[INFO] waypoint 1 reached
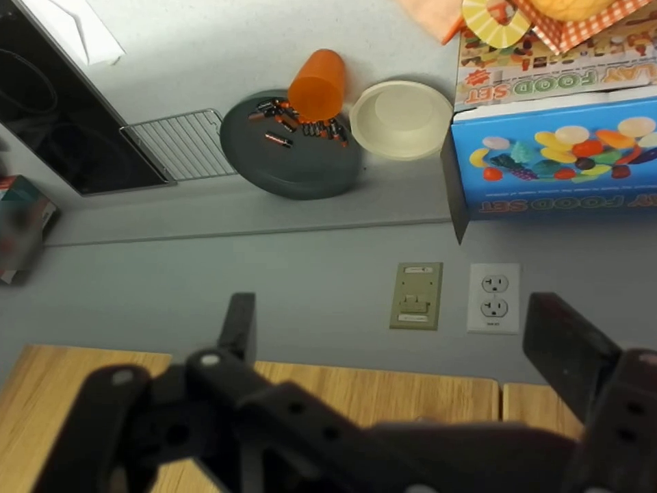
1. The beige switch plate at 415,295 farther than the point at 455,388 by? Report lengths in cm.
45.6 cm.
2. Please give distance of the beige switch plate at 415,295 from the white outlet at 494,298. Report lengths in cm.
11.2 cm.
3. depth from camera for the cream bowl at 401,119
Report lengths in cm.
81.0 cm.
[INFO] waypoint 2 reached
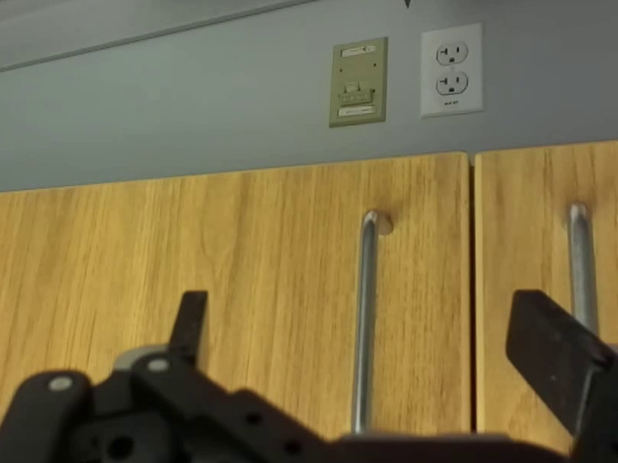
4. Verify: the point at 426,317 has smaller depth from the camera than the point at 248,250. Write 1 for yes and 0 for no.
1
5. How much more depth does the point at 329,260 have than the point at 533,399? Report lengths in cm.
4.8 cm.
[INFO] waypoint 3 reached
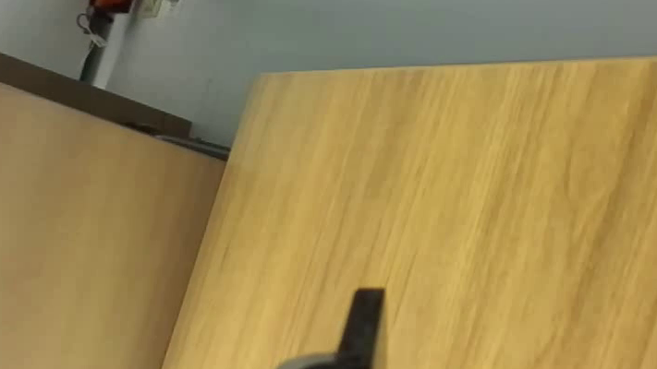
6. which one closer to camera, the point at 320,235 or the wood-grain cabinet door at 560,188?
The wood-grain cabinet door at 560,188.
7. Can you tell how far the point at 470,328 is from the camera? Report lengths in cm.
31.2 cm.
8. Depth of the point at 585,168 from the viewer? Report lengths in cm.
28.7 cm.
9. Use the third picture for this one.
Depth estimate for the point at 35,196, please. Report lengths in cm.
43.4 cm.
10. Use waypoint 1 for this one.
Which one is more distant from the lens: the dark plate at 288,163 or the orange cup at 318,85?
The dark plate.
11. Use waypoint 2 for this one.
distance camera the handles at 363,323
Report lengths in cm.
25.3 cm.
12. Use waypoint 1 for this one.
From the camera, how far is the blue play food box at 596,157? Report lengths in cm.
58.0 cm.
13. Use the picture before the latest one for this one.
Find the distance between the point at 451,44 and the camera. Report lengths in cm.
68.2 cm.
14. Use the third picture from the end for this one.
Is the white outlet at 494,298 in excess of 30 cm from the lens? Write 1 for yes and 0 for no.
1
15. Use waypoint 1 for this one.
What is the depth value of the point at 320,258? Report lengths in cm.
89.1 cm.
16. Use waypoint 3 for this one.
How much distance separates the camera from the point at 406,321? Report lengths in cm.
34.3 cm.
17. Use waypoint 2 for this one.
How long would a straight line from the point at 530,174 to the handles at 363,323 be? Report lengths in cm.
10.0 cm.
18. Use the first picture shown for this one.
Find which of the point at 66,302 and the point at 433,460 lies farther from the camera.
The point at 66,302.
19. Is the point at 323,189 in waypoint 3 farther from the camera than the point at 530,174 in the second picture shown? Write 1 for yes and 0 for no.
1
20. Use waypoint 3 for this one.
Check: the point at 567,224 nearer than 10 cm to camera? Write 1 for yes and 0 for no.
0
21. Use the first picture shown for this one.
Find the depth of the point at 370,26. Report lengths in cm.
68.8 cm.
